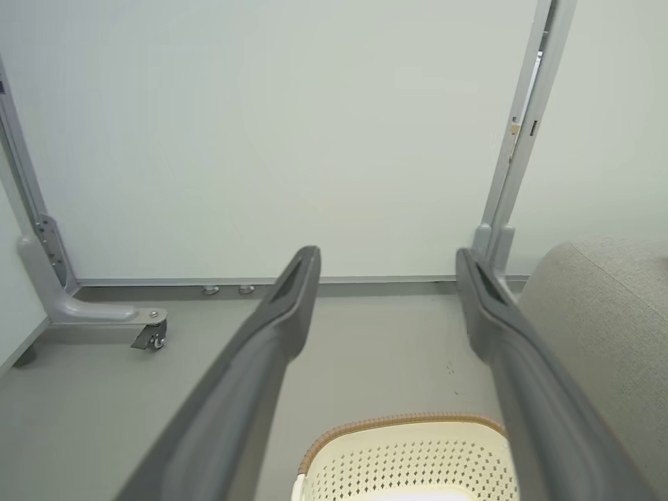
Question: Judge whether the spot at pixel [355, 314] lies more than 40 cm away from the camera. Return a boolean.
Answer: True

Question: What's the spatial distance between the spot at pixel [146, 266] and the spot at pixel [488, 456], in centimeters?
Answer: 76.5 cm.

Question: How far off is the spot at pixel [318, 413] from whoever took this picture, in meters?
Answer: 0.629 m.

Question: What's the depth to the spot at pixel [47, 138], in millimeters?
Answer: 659 mm.

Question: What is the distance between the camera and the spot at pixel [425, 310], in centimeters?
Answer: 87.3 cm.

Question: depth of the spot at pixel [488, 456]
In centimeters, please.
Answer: 45.8 cm.

